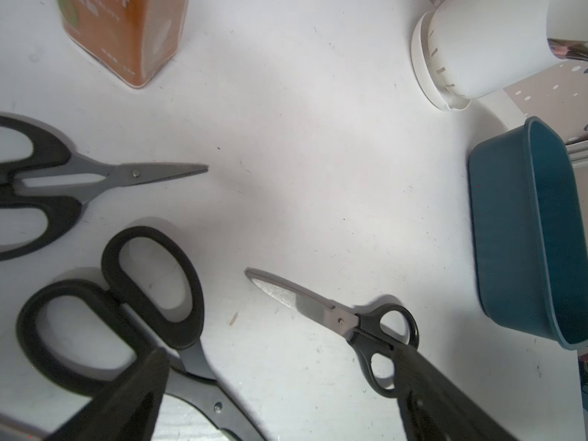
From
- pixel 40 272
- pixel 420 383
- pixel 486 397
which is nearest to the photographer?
pixel 420 383

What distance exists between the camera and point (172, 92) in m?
0.148

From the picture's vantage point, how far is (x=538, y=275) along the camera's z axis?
26.4cm

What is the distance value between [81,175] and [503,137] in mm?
410

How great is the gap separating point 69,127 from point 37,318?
8.6cm

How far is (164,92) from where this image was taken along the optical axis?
0.475ft

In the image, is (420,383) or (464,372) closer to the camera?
(420,383)

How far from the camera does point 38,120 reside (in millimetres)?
112

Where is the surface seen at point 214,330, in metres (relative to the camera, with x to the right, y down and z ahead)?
(-0.047, 0.061, 0.145)

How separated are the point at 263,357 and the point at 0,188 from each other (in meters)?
0.156

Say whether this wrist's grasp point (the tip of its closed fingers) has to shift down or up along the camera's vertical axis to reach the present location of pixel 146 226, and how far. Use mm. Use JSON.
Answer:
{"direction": "up", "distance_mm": 46}

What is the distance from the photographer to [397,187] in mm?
259

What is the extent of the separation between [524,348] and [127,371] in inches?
19.59

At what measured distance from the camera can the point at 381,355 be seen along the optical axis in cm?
21.8

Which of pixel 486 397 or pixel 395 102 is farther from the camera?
pixel 486 397

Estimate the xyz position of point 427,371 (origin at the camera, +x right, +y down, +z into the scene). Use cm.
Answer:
(4.1, 4.4, 8.0)

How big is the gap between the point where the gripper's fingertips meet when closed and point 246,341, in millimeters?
68

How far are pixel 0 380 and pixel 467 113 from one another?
0.506 m

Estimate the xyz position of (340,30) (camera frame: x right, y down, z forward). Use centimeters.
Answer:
(4.4, -17.3, 24.0)

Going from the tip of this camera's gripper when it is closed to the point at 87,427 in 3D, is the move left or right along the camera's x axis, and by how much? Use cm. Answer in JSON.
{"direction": "left", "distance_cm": 4.5}

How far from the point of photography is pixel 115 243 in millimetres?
117

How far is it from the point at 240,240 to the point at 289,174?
0.200 ft

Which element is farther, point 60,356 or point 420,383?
point 60,356

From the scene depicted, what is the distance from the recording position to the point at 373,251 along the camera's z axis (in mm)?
228

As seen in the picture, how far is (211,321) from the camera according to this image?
0.145 metres

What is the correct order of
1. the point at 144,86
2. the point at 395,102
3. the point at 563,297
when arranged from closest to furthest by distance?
the point at 144,86 → the point at 395,102 → the point at 563,297

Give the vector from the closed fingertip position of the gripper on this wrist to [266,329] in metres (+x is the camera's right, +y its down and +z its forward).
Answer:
(-0.013, 0.018, 0.068)
